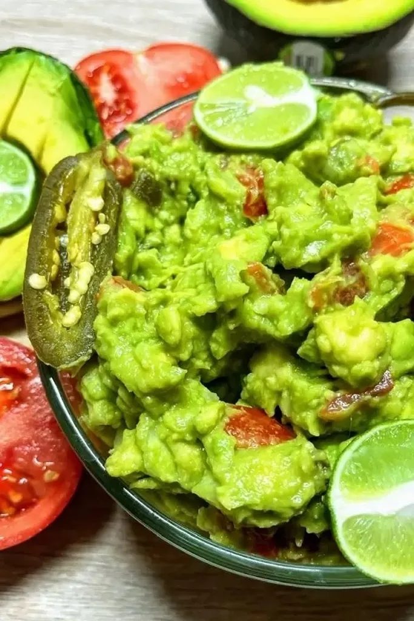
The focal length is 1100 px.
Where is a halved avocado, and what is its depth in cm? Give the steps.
Pixel: (50, 110)
Edges: (23, 50), (68, 154)
Span in the image = √((68 - 23)² + (154 - 50)²) = 113 px
Actual span ≈ 4.7 cm
Distance = focal length · actual span / span in the image = 1100 · 4.7 / 113 = 45.8 cm
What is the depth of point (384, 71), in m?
0.53
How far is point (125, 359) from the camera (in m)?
0.36
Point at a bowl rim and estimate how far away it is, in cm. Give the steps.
Pixel: (153, 513)
Edges: (194, 96), (198, 558)
Span in the image = √((198 - 194)² + (558 - 96)²) = 462 px
Actual span ≈ 15.7 cm
Distance = focal length · actual span / span in the image = 1100 · 15.7 / 462 = 37.4 cm
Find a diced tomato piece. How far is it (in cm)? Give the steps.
Pixel: (356, 397)
Edges: (319, 416), (392, 380)
Span in the image = √((392 - 319)² + (416 - 380)²) = 81 px
Actual span ≈ 2.6 cm
Distance = focal length · actual span / span in the image = 1100 · 2.6 / 81 = 35.3 cm
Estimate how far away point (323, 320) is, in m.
0.35
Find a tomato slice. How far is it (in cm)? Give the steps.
Pixel: (146, 81)
Edges: (91, 93), (219, 67)
Span in the image = √((219 - 91)² + (93 - 67)²) = 131 px
Actual span ≈ 6.0 cm
Distance = focal length · actual span / span in the image = 1100 · 6.0 / 131 = 50.4 cm
